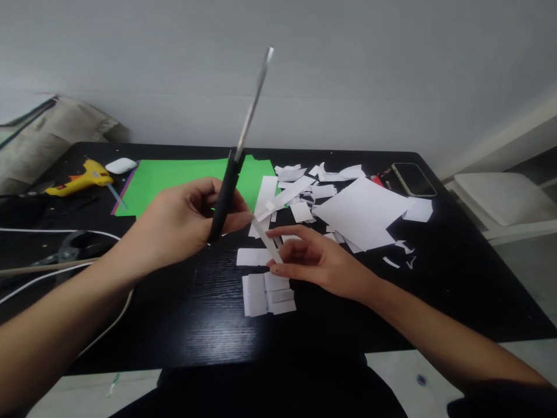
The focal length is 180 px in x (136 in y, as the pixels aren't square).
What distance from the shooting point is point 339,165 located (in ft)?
1.67

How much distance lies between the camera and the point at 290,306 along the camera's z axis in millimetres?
294

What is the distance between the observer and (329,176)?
475 mm

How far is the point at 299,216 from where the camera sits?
1.287 feet

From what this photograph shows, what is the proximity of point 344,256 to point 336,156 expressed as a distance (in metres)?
0.43

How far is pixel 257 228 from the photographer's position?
22.0 cm

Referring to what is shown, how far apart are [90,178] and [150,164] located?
0.12 meters

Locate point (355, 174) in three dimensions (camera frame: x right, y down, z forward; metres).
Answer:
(0.201, -0.118, 0.477)

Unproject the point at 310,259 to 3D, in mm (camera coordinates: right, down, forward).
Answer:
(44, 93, 255)

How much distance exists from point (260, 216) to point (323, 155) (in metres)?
0.33

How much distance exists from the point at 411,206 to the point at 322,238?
1.035 ft

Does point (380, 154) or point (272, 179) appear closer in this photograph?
point (272, 179)

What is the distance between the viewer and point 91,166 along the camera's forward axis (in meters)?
0.42

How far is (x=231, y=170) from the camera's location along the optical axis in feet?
0.48

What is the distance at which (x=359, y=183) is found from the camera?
0.45 meters

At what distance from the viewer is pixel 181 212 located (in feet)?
0.53

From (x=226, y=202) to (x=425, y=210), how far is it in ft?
1.51

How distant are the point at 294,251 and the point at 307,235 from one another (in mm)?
40

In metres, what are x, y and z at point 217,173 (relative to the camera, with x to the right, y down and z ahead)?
(-0.158, -0.122, 0.480)
